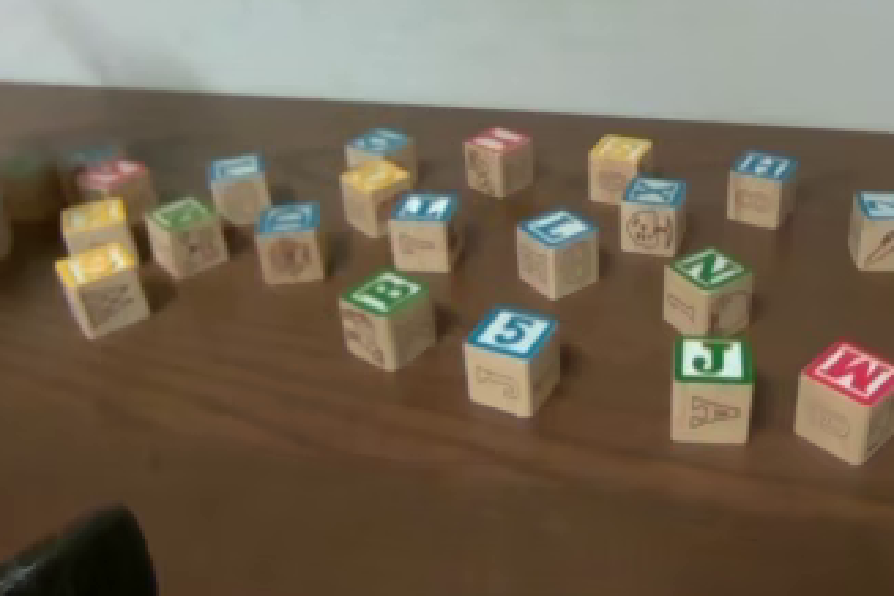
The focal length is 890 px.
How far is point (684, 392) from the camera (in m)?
0.338
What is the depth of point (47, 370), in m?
0.400
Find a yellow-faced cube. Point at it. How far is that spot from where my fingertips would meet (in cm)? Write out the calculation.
Where the fingertips would meet: pixel (571, 565), depth ~ 9.5 cm
Yellow-faced cube: pixel (99, 272), depth ~ 41.4 cm
Ahead = object depth - fingertip depth = 41.4 - 9.5 = 31.9 cm
Right of the fingertips ~ -22.2 cm
Down from the fingertips ~ -1.9 cm
Distance = sqrt(ahead**2 + right**2 + down**2) = sqrt(31.9**2 + (-22.2)**2 + (-1.9)**2) = 38.9 cm
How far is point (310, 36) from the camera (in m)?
0.657
